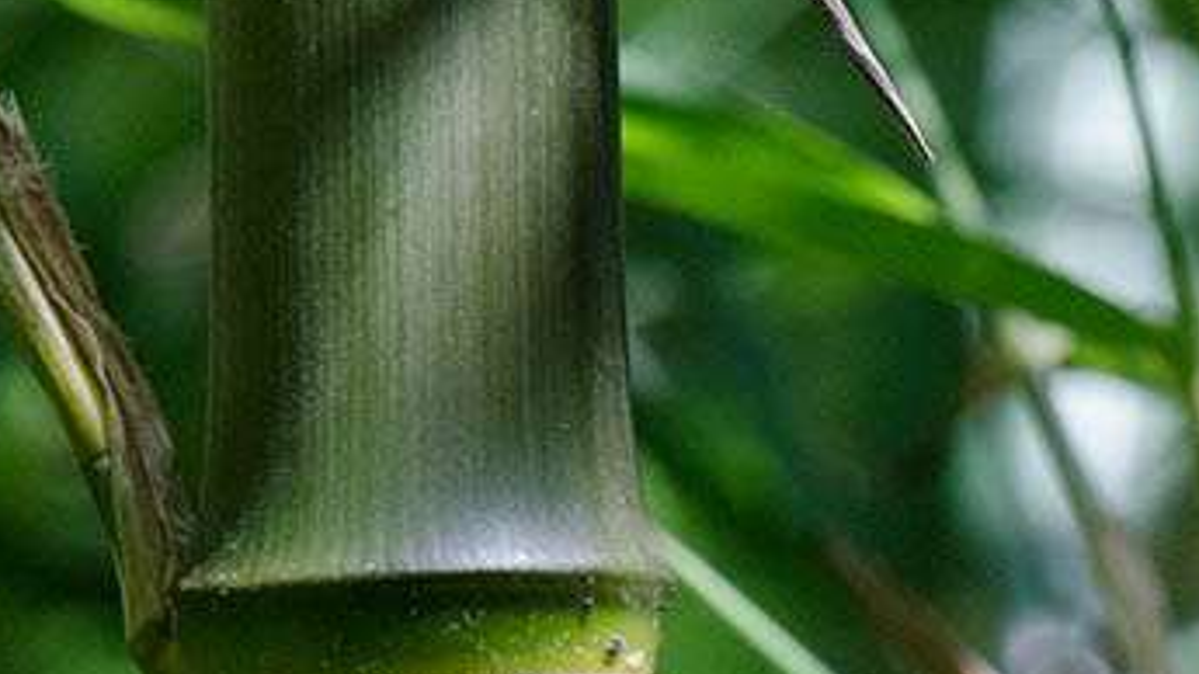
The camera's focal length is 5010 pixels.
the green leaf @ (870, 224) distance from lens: 54 cm
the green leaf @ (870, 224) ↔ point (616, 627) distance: 13 cm
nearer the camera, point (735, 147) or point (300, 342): point (300, 342)
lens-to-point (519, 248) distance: 42 cm
